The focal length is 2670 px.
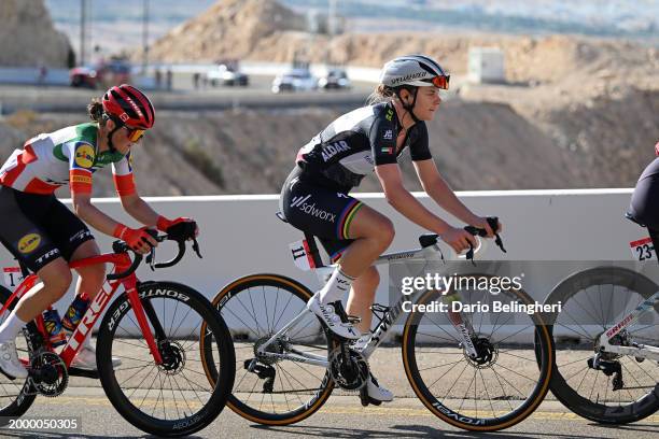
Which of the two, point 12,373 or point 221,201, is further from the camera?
point 221,201

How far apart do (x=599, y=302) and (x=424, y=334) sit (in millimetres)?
961

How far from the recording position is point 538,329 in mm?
12820

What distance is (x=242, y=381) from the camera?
14.0 metres

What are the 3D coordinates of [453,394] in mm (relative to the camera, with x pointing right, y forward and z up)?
(620, 13305, -873)

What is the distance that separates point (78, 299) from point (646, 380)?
2883 millimetres

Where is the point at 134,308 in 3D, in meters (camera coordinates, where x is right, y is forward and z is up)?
(-0.94, 12.87, -0.43)

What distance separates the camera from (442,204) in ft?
43.9

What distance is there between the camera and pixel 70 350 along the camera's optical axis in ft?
42.9

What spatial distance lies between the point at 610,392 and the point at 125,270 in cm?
259

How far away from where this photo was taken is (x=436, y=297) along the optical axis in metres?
13.0

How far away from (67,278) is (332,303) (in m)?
1.30

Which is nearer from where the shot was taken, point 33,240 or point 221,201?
point 33,240

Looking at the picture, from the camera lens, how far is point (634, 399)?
13406 mm

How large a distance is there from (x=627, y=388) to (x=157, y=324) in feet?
7.91

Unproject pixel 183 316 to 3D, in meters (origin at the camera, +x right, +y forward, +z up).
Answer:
(-0.71, 12.95, -0.47)

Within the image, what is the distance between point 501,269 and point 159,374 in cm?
192

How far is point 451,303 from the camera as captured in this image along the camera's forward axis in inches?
511

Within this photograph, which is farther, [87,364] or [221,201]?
[221,201]

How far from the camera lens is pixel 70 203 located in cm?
1902

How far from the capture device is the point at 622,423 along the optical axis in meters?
13.3
